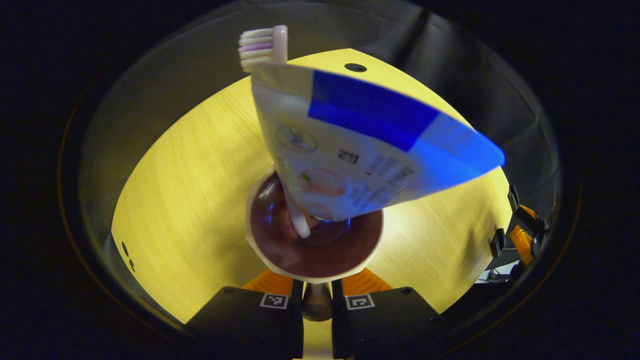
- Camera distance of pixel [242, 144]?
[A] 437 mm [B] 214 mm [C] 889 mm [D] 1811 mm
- B
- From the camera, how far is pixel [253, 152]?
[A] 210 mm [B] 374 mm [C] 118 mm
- A
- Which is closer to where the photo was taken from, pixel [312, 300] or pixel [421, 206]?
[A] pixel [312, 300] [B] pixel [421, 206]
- A
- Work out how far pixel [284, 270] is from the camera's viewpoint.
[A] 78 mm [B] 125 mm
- A
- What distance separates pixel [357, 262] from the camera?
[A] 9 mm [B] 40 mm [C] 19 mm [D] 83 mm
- D
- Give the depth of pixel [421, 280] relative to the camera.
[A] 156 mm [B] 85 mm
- A
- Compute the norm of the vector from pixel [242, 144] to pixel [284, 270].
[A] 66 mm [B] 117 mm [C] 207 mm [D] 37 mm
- C
